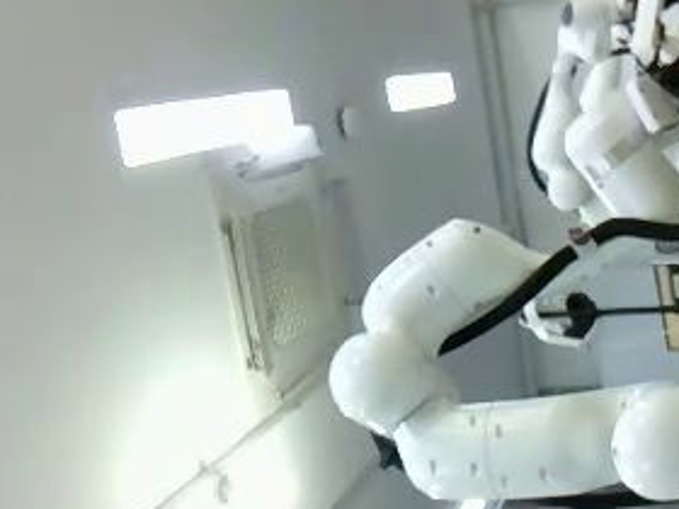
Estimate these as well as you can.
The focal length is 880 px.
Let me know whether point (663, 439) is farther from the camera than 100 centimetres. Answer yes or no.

no

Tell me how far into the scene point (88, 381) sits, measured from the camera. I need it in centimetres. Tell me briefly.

Along the camera's viewing axis, point (88, 381) is 240.8 centimetres out.

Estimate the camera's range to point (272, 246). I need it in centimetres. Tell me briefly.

Point (272, 246) lies at roughly 328.8 centimetres from the camera.

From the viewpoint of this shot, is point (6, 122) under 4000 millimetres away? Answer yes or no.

yes

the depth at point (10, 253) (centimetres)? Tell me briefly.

Point (10, 253) appears at a camera distance of 217.9 centimetres.

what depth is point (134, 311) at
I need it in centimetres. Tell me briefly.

The distance between the lens and point (134, 311) is 261.9 centimetres.

